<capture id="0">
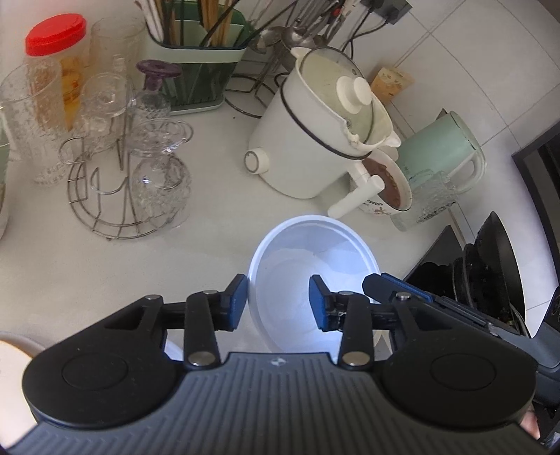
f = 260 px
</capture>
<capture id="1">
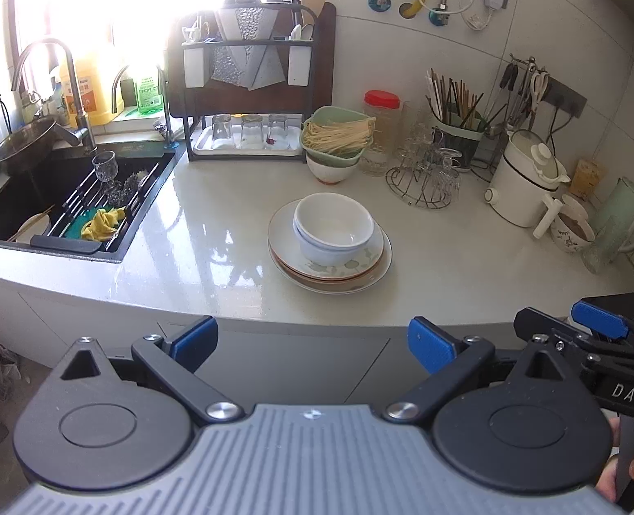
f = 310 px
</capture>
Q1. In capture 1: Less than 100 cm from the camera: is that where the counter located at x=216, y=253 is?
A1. yep

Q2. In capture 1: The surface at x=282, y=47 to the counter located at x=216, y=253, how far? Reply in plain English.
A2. Just about 44.1 cm.

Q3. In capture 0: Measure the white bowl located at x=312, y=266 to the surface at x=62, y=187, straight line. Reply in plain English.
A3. Around 32.8 cm.

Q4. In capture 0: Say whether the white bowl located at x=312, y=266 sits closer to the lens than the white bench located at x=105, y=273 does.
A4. yep

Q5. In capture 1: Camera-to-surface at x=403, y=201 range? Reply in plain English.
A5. Maybe 65.9 cm.

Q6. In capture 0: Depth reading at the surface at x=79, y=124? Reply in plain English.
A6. About 22.0 cm from the camera.

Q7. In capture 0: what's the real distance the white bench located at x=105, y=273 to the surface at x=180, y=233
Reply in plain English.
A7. Somewhere around 11.1 cm.

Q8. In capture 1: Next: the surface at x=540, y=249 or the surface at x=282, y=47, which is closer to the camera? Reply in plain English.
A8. The surface at x=282, y=47 is closer to the camera.

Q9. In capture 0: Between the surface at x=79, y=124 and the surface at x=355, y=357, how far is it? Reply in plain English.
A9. I get 33.1 cm.

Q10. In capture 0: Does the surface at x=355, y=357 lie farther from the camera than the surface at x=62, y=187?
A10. nope

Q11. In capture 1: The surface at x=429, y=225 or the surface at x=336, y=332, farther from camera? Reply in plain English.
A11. The surface at x=429, y=225 sits farther back.

